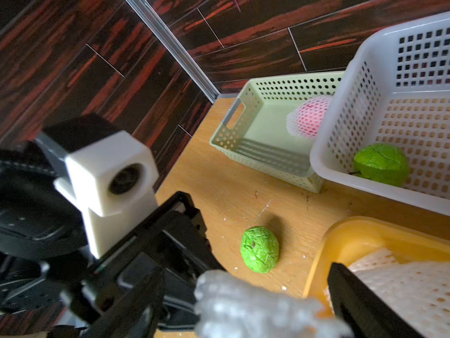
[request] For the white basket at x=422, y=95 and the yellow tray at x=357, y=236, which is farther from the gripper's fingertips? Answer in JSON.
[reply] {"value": "white basket"}
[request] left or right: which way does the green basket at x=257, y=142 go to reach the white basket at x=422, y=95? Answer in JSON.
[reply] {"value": "right"}
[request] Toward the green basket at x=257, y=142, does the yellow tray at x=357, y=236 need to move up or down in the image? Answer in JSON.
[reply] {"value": "up"}
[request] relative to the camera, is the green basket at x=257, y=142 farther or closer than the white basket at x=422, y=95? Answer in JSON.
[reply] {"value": "farther"}
